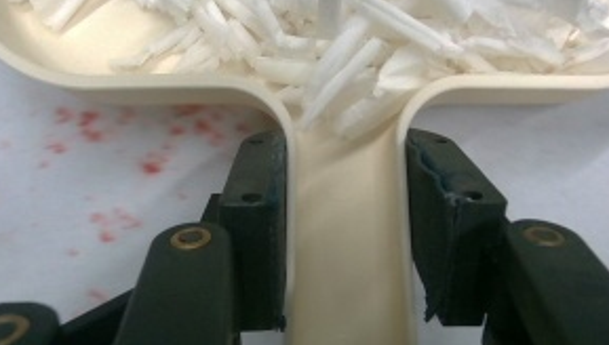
<question>Please identify which of pixel (567, 95) and pixel (473, 129) is nearest the camera.</question>
<answer>pixel (567, 95)</answer>
<question>Estimate the distance from the camera to the shreds at pixel (348, 9). Use inches. Number only.</question>
<answer>4.0</answer>
<question>Please identify which of pixel (5, 165) and pixel (418, 22) is nearest the camera.</question>
<answer>pixel (418, 22)</answer>
<question>What's the depth to pixel (184, 152) in inches? Number only.</question>
<answer>4.8</answer>
